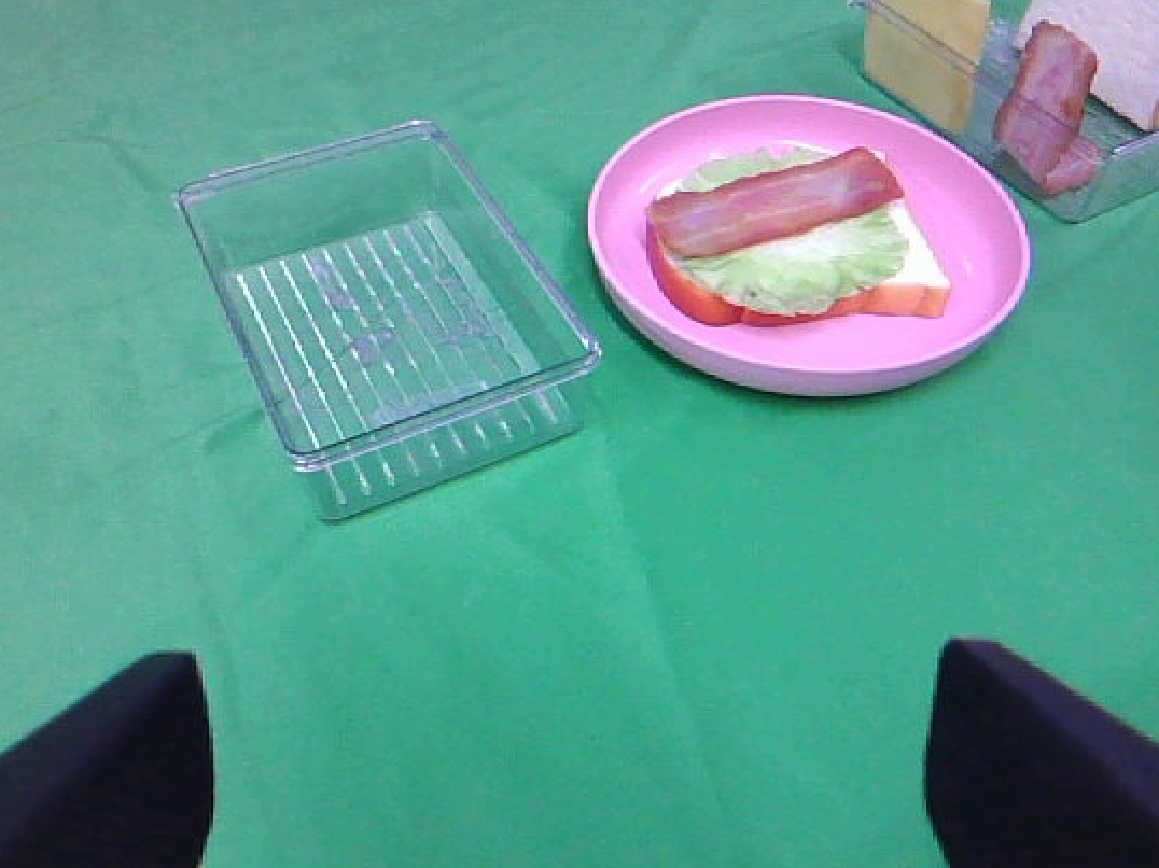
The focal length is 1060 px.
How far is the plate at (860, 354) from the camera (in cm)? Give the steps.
Real size ~ 20.7 cm
Edges: (591, 245), (1028, 245)
Size in the image = 1028 - 591 = 437 px
Depth = focal length * real size / size in the image = 1060 * 20.7 / 437 = 50.2 cm
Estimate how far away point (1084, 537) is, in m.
0.438
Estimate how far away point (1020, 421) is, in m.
0.478
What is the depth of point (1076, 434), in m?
0.473
